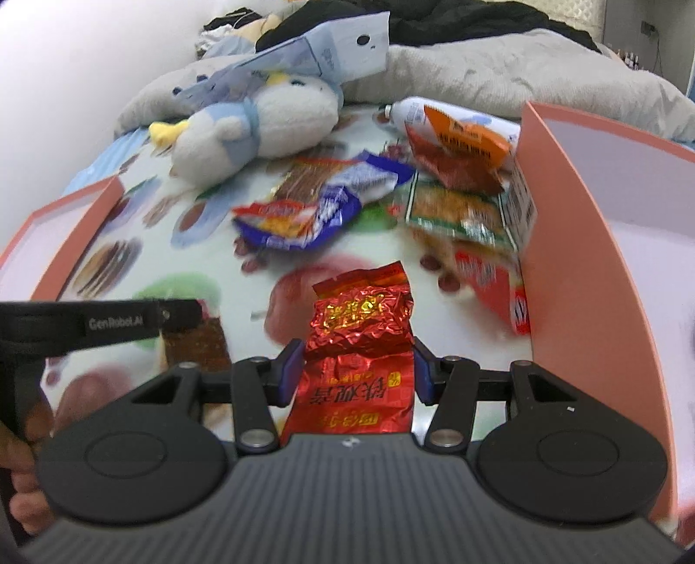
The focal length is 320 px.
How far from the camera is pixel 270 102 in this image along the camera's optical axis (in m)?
0.342

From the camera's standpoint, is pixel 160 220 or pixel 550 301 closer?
pixel 550 301

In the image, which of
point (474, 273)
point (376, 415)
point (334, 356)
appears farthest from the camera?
point (474, 273)

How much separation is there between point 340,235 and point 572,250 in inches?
8.05

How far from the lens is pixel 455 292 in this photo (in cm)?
24.7

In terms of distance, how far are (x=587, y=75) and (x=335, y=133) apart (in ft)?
1.623

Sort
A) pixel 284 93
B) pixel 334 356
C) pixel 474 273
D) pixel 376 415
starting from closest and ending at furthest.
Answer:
pixel 376 415, pixel 334 356, pixel 474 273, pixel 284 93

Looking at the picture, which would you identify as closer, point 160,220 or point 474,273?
point 474,273

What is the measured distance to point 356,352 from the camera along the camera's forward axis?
13.0cm

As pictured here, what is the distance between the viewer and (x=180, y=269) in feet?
0.959

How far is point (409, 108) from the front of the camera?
1.237ft

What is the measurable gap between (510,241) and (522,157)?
0.259 feet

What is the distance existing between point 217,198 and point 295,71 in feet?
0.643

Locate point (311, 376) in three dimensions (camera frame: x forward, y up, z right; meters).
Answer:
(0.127, -0.045, -0.017)

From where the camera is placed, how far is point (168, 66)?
3.934 ft

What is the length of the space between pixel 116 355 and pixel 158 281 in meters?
0.088

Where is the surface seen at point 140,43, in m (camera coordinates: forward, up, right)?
(0.962, 1.036, -0.973)

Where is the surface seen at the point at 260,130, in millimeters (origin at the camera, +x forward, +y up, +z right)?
(351, 166, -111)

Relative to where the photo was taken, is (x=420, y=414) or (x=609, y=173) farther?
(x=609, y=173)

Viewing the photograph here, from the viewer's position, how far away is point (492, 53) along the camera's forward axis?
1.562 feet

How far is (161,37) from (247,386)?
179.4 centimetres

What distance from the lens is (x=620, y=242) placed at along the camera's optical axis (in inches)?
10.31

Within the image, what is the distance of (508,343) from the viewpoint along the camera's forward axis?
211mm
